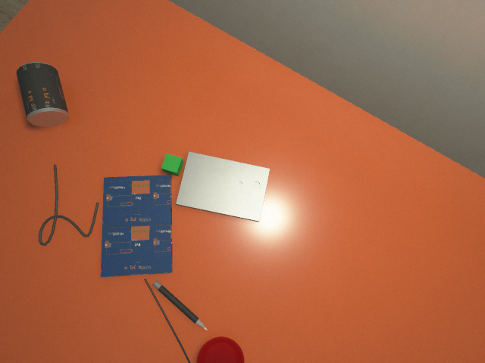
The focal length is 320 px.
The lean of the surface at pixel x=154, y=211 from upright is 90°.
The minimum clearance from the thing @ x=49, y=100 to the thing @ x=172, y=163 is 218 mm.
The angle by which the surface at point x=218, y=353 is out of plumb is 90°.
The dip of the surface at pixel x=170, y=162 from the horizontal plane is 0°.
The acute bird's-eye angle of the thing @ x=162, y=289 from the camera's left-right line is 40°.
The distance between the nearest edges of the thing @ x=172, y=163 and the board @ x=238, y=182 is 7 mm.
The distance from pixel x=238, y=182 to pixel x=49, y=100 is 402 mm.
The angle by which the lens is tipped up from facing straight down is 12°.
